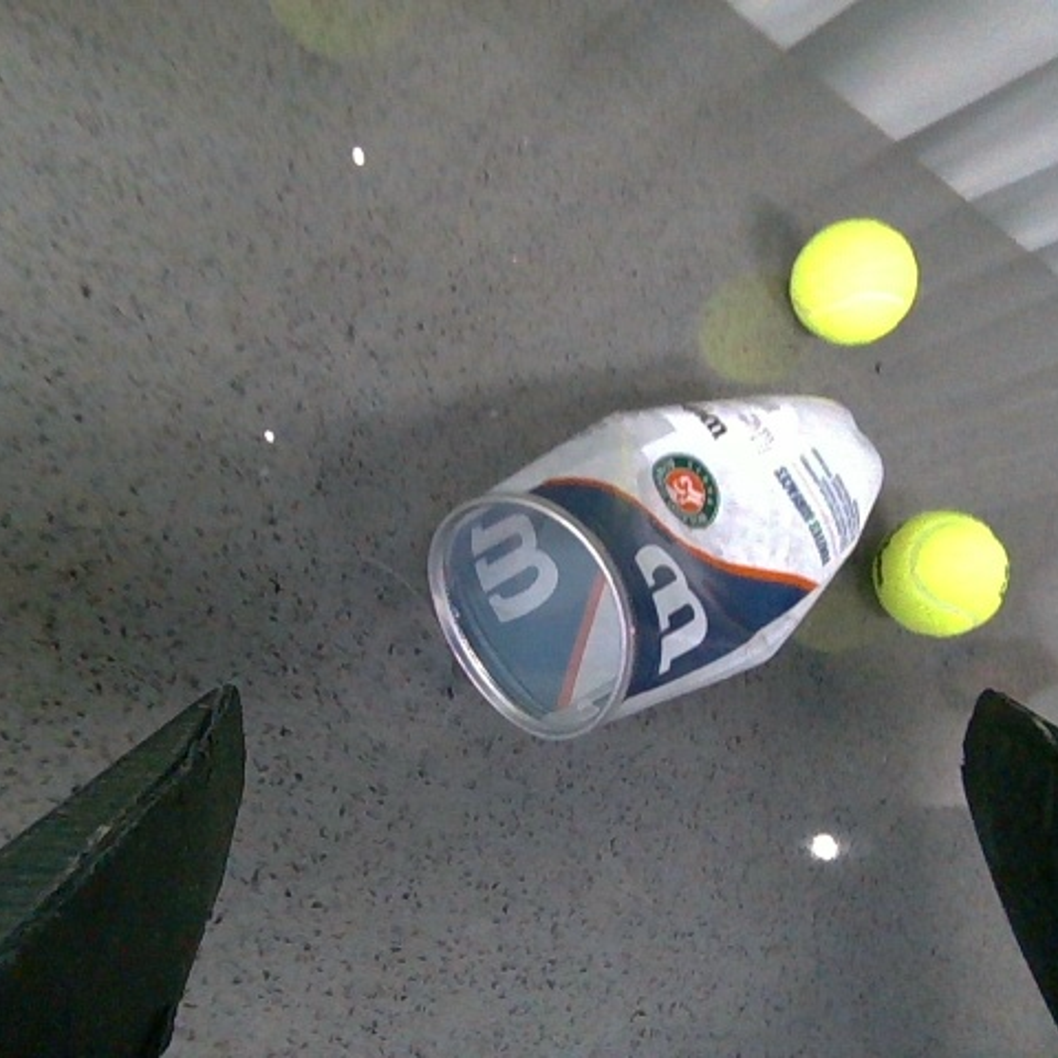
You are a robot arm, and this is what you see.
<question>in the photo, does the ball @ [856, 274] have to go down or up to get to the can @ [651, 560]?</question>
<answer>down</answer>
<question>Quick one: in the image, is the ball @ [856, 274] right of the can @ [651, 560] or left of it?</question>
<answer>right</answer>
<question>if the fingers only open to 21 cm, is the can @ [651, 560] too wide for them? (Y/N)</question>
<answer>N</answer>
